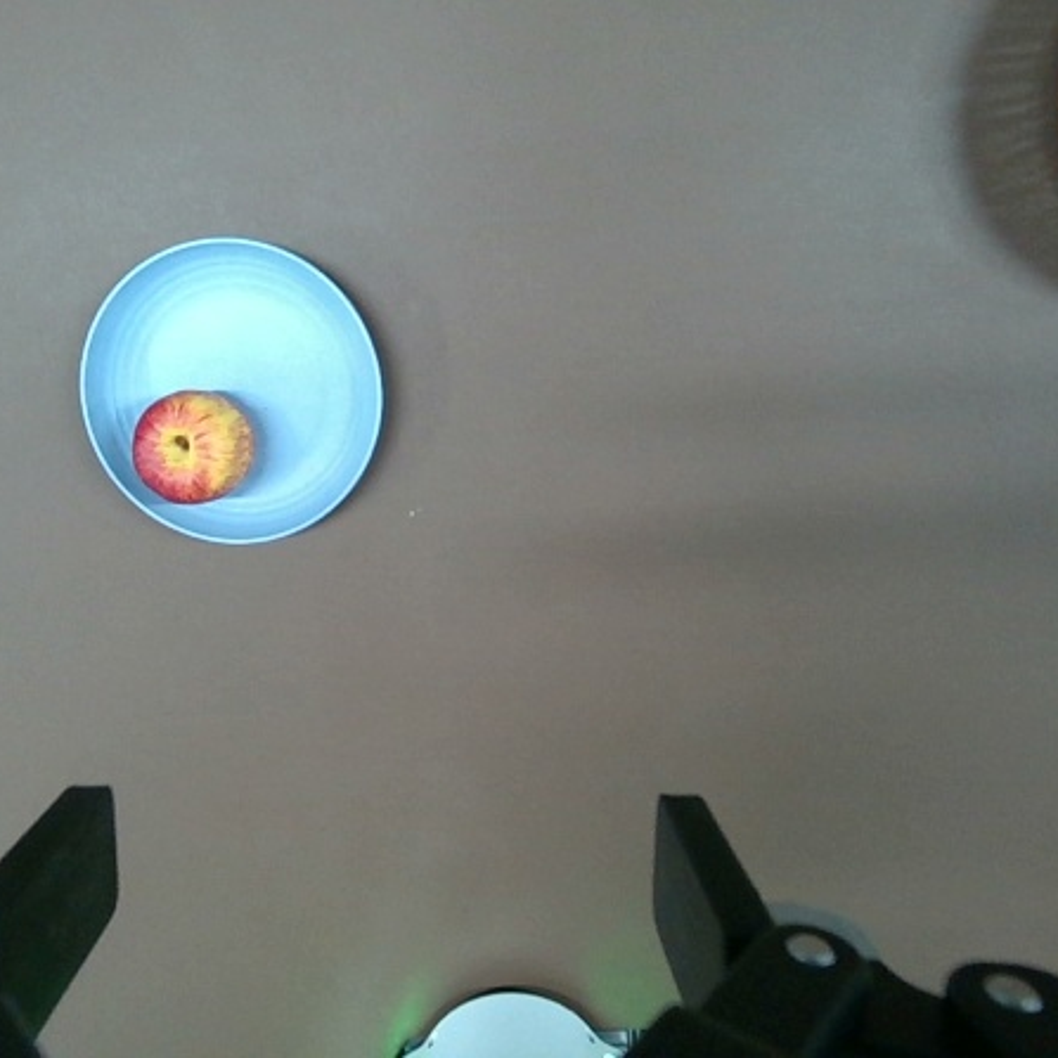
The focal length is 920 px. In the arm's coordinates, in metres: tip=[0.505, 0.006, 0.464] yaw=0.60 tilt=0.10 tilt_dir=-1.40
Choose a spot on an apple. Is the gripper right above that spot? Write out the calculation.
Apple: pixel (192, 436)
Where the gripper would land: (458, 471)
Error right in the image ≈ -0.161 m
Error up in the image ≈ 0.032 m
Image right, in the arm's axes = (cos(yaw), sin(yaw)) = (cos(0.60), sin(0.60)) = (0.825, 0.565)
Image up, in the arm's axes = (-sin(yaw), cos(yaw)) = (-0.565, 0.825)
Move = error right × image right + error up × image up = -0.161 × (0.825, 0.565) + 0.032 × (-0.565, 0.825) = (-0.151, -0.065) m
Goal = tip + move = (0.505, 0.006) + (-0.151, -0.065) = (0.354, -0.059) m
Length of the move = √((-0.151)² + (-0.065)²) = 0.164 m
Lined up (within 0.02 m)? 0.164 ≥ 0.02, so no
